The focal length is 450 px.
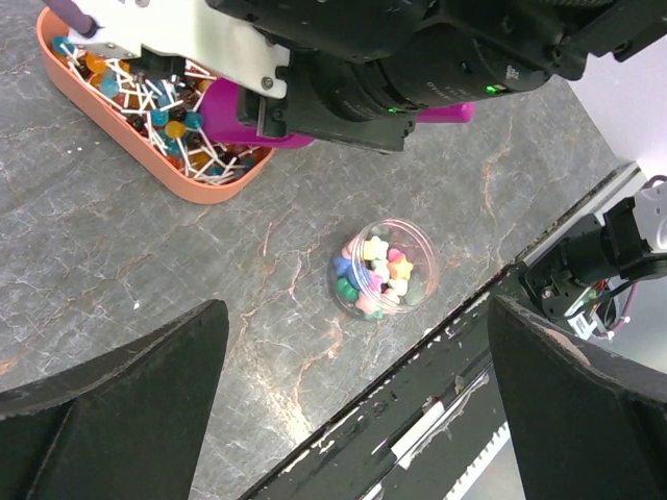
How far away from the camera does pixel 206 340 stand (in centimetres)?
13.2

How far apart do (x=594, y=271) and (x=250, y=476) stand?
0.44 metres

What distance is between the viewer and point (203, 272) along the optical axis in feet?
1.22

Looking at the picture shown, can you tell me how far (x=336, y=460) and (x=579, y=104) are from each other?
67.7 cm

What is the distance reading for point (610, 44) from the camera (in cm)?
12.6

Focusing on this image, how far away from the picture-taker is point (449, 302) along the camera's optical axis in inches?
18.49

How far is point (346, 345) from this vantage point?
404mm

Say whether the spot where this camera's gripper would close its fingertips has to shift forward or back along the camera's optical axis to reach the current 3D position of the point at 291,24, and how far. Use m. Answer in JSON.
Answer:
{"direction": "back", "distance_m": 0.020}

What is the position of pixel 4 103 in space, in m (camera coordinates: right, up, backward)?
(-0.245, 0.110, -0.350)

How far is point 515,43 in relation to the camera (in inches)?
5.58

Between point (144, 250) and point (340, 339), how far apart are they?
178 millimetres

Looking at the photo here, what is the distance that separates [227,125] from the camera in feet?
1.21

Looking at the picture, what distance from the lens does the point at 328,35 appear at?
0.440ft

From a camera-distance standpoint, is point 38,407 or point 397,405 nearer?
point 38,407

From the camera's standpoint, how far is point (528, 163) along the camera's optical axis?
60.2 centimetres

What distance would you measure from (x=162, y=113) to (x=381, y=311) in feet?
0.82

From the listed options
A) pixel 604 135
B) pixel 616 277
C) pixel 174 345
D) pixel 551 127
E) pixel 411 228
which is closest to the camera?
pixel 174 345

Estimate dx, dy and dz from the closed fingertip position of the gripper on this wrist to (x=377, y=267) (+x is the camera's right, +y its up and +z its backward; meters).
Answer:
(0.035, 0.003, -0.276)

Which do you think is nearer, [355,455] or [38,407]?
[38,407]

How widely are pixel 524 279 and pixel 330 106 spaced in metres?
0.39

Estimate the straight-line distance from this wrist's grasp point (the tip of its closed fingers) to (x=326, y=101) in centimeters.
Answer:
11.9

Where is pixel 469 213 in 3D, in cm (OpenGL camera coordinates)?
(16.1, 4.4, -52.3)

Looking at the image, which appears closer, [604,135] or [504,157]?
[504,157]

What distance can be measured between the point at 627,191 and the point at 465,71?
2.279 ft

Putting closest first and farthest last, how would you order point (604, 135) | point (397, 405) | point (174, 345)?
point (174, 345) < point (397, 405) < point (604, 135)

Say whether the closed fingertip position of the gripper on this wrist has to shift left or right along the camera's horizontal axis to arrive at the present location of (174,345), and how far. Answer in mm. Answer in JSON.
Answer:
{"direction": "left", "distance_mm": 45}

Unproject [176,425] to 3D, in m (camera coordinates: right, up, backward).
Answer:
(-0.037, -0.042, -0.110)
